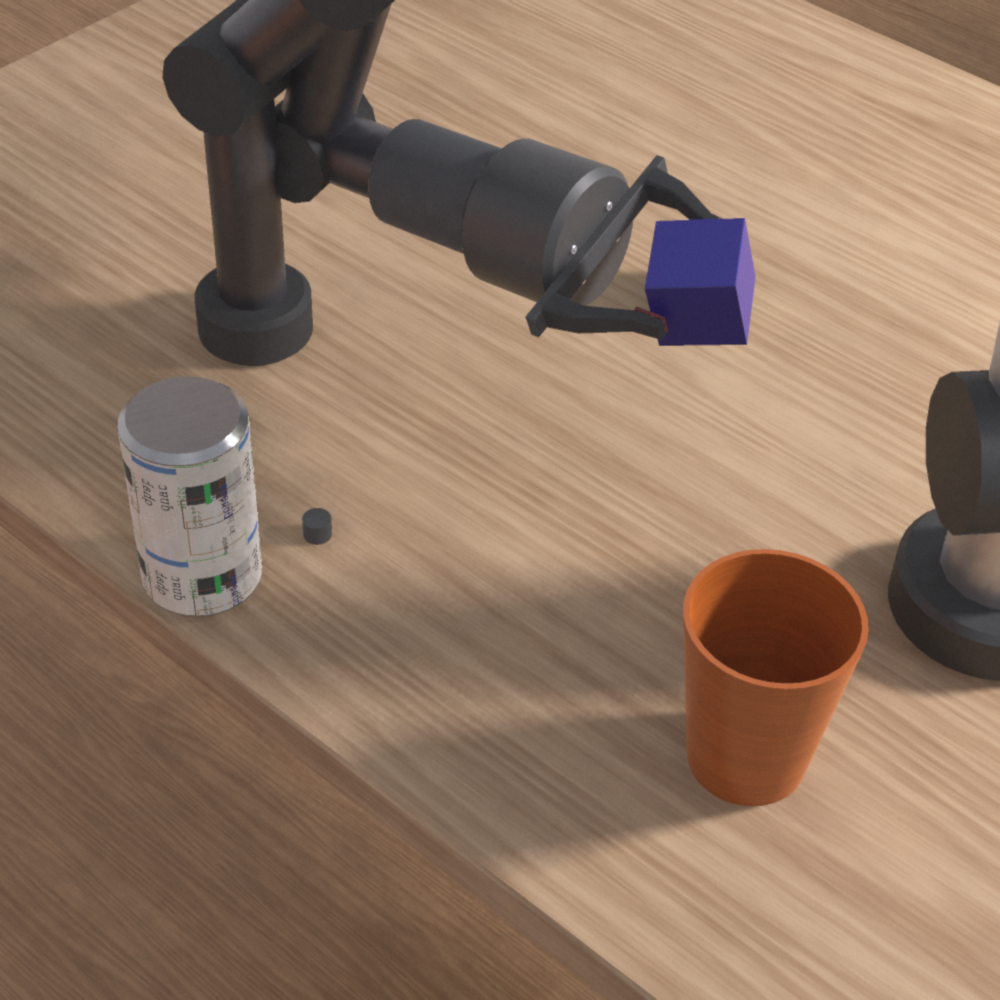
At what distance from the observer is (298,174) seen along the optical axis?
1.078m

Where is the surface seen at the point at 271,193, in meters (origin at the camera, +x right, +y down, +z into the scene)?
(-0.134, -0.180, 1.077)

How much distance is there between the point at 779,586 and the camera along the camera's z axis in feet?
2.974

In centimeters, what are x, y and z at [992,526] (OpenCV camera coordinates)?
(24.5, 1.3, 91.4)

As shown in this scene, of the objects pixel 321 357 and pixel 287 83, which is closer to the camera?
pixel 287 83

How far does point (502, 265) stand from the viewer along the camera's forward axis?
0.988m

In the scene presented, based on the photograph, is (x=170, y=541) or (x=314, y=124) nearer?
(x=170, y=541)

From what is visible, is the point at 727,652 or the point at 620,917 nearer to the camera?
the point at 620,917

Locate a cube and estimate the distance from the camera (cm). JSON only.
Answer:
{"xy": [701, 281], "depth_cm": 92.9}

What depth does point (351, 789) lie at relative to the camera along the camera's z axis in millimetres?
944

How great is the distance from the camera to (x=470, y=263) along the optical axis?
100.6cm

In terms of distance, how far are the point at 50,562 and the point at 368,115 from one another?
323mm

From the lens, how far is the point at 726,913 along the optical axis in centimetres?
87.9

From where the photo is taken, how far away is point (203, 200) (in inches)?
49.79

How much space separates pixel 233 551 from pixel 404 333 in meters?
0.254

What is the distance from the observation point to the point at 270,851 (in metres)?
1.888

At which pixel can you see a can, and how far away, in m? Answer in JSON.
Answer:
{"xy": [192, 494], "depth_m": 0.929}

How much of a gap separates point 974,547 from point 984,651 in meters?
0.056

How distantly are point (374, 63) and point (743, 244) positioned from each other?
1.767 feet
